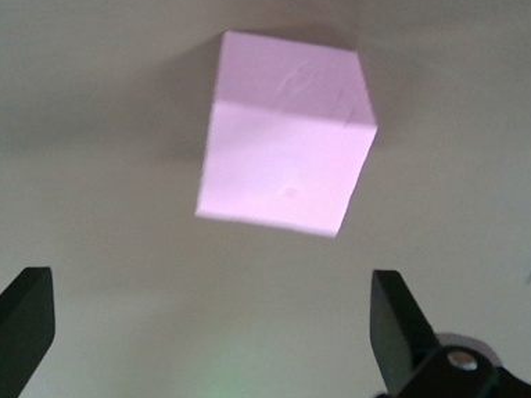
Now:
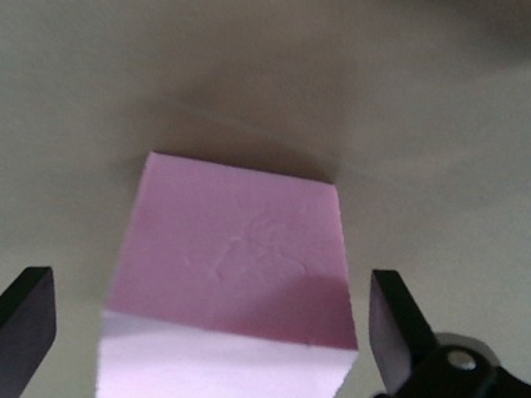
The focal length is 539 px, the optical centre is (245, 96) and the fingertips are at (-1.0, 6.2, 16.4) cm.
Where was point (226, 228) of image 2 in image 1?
[284, 70]
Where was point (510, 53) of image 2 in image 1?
out of view
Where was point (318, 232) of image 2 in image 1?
[346, 75]
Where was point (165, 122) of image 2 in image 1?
[235, 9]
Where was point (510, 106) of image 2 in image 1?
out of view
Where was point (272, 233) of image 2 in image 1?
[316, 73]
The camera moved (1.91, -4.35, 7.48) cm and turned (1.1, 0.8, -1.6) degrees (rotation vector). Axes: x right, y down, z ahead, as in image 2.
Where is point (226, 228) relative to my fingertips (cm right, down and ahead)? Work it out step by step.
Same point in image 1: (284, 70)
Lens distortion: small
Without the rotation = (284, 70) rotated by (-1.1, -0.8, 1.6) degrees = (277, 81)
Parallax in y = 81 - 228 = -147 px
Pixels from centre = 81 - 96 = -15 px
Depth = (focal length · move down - pixels from centre · move ahead) / parallax = (539 · (-4.35) - (-15) · 7.48) / (-147) = (-2344.65 - (-112.2)) / (-147) = -2232.45 / (-147) = 15.2 cm
Right of the camera = (x - centre x) · depth / focal length = (226 - 245) · 15.2 / 539 = -0.5 cm
Down from the camera = (y - centre y) · depth / focal length = (228 - 96) · 15.2 / 539 = 3.7 cm
Offset = (right, down, depth) - fingertips = (-0.5, 3.7, 15.2) - (-1.0, 6.2, 16.4) = (0.5, -2.5, -1.2) cm
Would the fingertips close on that exact spot? no
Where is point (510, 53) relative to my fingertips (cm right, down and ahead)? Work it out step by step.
Same point in image 1: out of view, so can't triangulate
Depth by eye ≈ 15.0 cm
Right of the camera = (x - centre x) · depth / focal length = (510 - 245) · 15.0 / 539 = 7.4 cm
Down from the camera = (y - centre y) · depth / focal length = (53 - 96) · 15.0 / 539 = -1.2 cm
Offset = (right, down, depth) - fingertips = (7.4, -1.2, 15.0) - (-1.0, 6.2, 16.4) = (8.4, -7.4, -1.4) cm
Would the fingertips close on that exact spot? no
